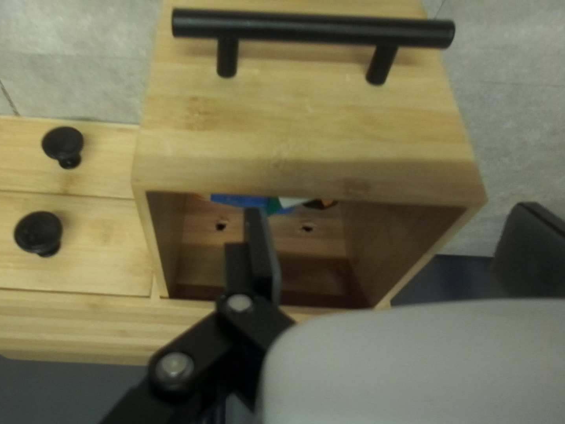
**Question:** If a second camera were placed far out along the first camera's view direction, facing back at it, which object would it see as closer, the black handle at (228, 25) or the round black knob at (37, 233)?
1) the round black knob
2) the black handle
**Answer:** 1

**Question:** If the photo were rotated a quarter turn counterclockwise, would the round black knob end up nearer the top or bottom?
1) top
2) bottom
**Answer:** 2

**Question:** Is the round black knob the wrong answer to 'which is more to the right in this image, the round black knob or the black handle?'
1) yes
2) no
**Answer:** 1

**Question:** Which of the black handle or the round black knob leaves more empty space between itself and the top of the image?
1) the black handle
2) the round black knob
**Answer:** 2

